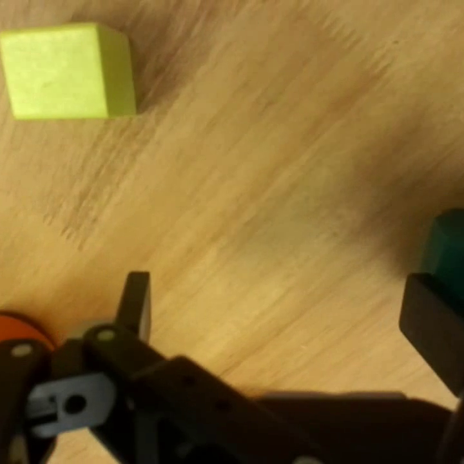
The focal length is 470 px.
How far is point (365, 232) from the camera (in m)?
0.179
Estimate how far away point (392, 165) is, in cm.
16.7
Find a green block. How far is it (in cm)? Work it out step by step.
Location: (66, 62)
Edge pixels: (6, 79), (131, 66)
Size in pixels = sqrt((131 - 6)**2 + (79 - 66)**2) = 126 px
True size ~ 4.2 cm
Depth = focal length * true size / size in pixels = 470 * 4.2 / 126 = 15.7 cm
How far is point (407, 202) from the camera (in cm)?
17.1
